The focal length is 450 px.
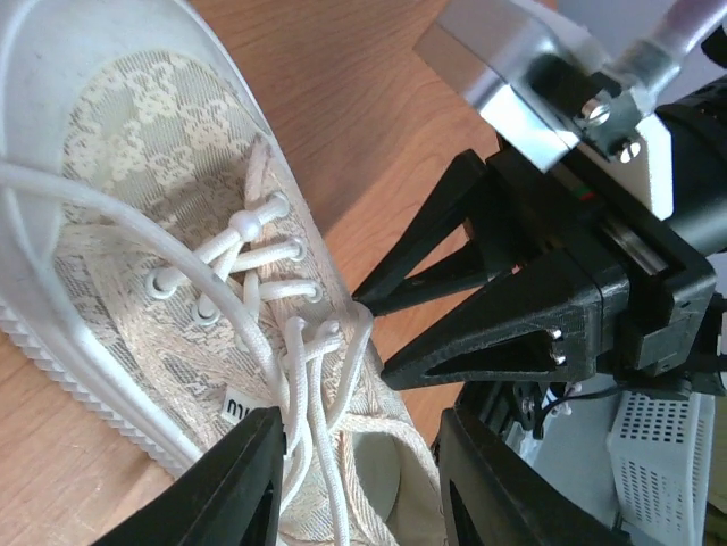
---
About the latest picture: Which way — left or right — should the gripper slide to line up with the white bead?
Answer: left
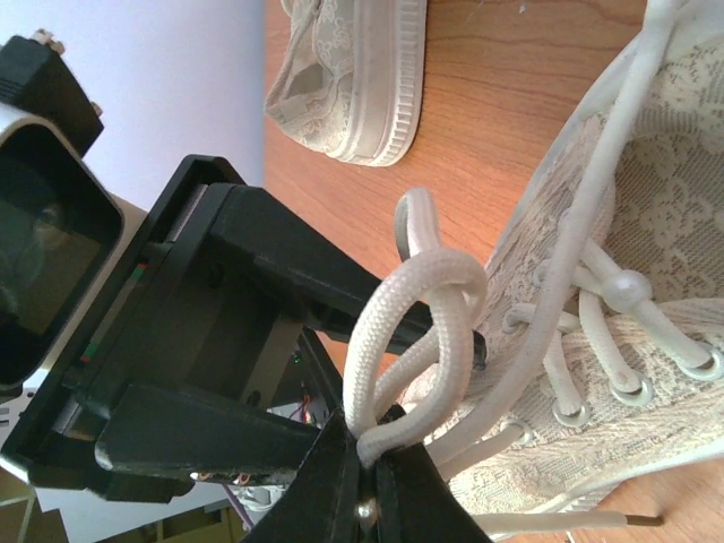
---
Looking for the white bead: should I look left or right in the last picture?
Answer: right
